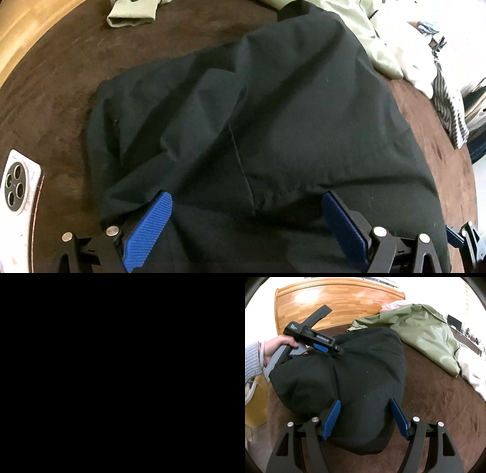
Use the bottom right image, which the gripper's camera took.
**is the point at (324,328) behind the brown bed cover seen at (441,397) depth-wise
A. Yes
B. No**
A

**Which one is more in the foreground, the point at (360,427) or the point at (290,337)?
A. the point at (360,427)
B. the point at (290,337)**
A

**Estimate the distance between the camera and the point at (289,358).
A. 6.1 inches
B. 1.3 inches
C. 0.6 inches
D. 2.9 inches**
A

